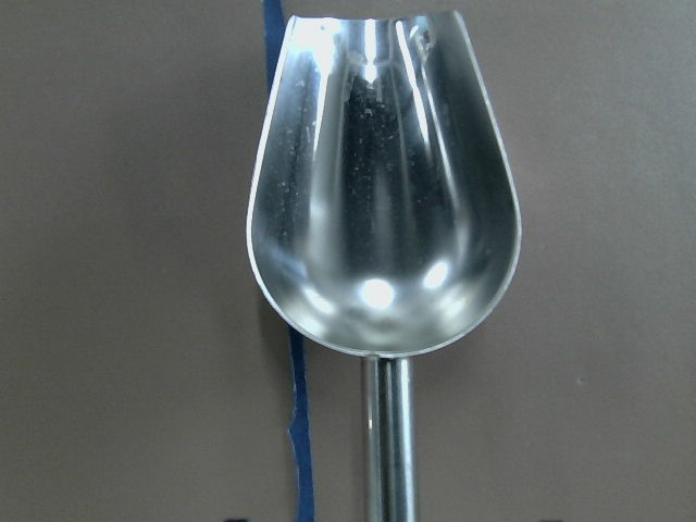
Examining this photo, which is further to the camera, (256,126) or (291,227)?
(256,126)

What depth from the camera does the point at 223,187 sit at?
0.741 feet

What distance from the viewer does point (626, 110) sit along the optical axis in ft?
0.727

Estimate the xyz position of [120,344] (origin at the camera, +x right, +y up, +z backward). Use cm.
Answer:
(-10.3, -3.8, -22.5)

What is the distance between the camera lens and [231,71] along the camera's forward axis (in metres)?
0.228

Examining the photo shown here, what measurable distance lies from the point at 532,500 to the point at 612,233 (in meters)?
0.121

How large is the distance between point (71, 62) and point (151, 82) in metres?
0.039

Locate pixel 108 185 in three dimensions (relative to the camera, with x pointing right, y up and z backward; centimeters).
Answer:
(-10.9, 3.4, -22.8)

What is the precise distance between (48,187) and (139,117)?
5.2cm

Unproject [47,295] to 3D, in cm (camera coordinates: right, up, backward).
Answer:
(-13.6, -1.6, -22.7)

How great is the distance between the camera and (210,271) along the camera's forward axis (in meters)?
0.225

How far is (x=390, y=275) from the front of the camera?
0.198 m

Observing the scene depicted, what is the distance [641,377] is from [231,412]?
17.9 centimetres

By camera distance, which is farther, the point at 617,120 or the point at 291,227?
the point at 617,120

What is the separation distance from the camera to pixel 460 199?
20.4 centimetres

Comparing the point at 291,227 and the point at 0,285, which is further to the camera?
the point at 0,285

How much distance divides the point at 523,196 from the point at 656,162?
0.060 meters

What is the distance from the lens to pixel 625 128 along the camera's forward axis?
221 mm

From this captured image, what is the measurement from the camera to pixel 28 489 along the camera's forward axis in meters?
0.223

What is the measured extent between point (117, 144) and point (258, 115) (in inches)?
2.57

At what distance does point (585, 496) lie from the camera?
215 millimetres
